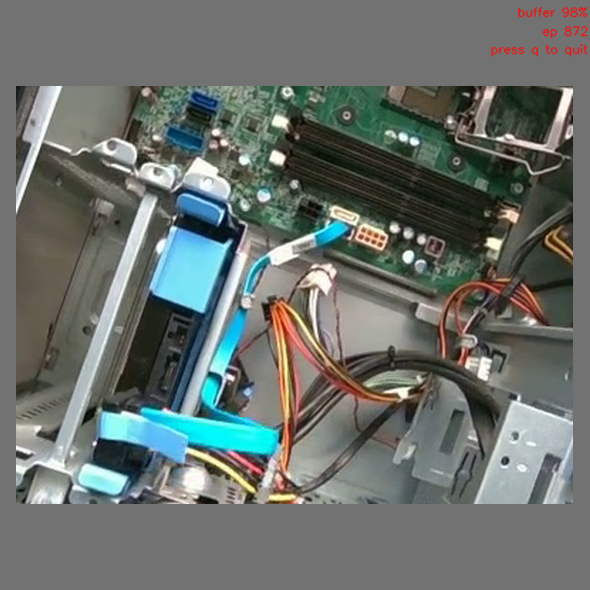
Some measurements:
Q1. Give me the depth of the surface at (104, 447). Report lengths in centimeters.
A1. About 20.8 centimeters

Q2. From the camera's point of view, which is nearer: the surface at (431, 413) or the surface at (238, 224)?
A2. The surface at (238, 224)

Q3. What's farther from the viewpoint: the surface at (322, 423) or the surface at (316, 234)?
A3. The surface at (322, 423)

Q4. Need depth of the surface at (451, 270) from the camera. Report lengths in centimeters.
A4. About 36.4 centimeters

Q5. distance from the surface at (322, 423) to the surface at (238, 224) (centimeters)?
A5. About 18.7 centimeters

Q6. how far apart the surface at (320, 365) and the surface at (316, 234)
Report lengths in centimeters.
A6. About 7.1 centimeters

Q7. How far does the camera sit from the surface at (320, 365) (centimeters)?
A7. About 29.3 centimeters

